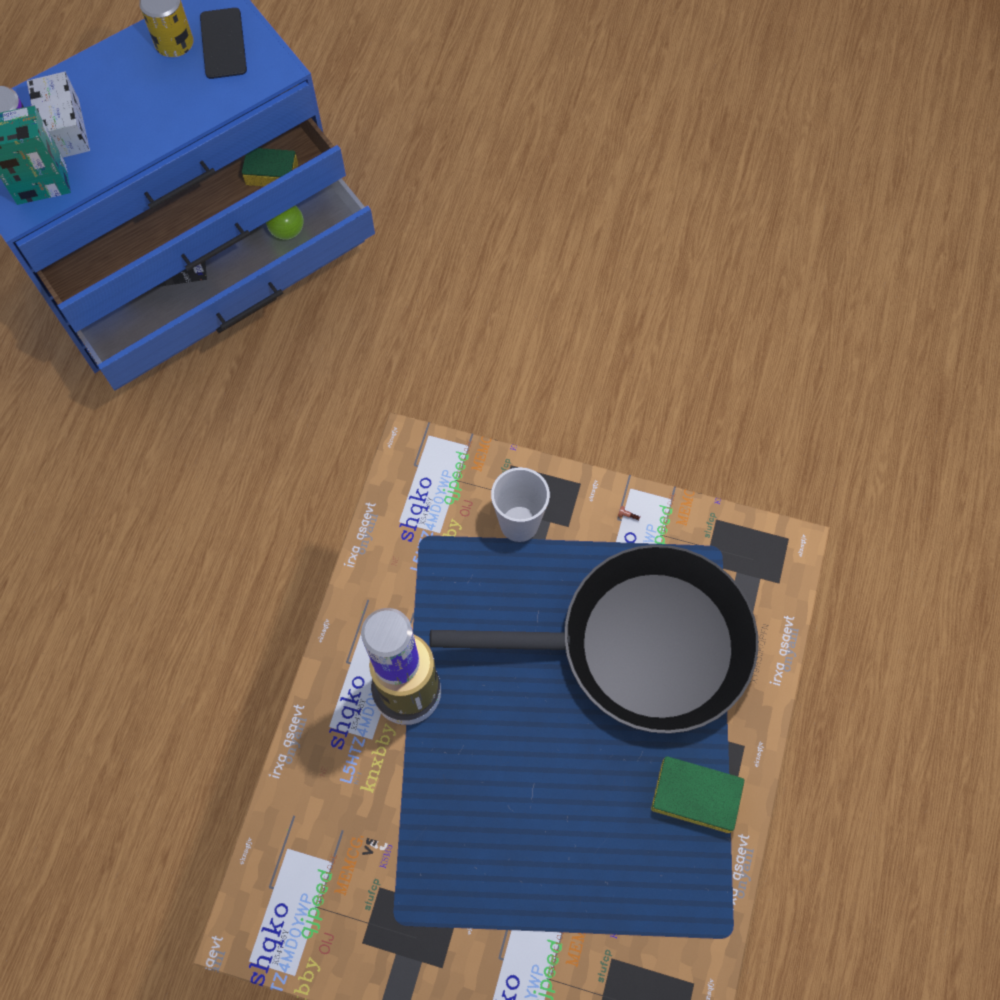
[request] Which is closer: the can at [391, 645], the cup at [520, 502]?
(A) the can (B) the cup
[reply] (A)
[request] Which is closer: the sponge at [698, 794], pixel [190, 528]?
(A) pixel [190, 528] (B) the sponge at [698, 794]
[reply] (B)
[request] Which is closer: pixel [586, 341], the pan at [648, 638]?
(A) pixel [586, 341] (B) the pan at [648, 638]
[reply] (B)
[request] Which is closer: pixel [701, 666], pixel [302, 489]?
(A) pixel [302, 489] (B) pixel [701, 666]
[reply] (B)
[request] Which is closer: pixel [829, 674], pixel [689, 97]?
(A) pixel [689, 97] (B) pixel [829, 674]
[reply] (B)
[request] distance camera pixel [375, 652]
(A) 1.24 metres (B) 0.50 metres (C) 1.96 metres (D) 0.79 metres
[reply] (A)
